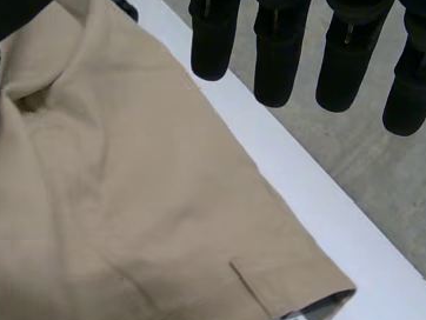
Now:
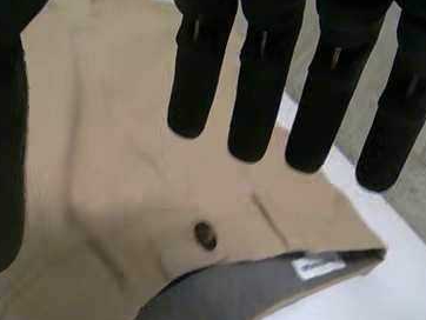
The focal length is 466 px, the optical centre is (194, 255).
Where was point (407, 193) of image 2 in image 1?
out of view
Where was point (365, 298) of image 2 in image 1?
out of view
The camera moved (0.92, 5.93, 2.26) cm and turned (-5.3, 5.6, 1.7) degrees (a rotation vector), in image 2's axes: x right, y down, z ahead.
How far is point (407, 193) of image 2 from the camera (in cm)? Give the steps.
Same point in image 1: out of view, so can't triangulate
Estimated depth: about 59.7 cm
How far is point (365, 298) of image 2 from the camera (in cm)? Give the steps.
Same point in image 1: out of view, so can't triangulate
Estimated depth: about 38.5 cm
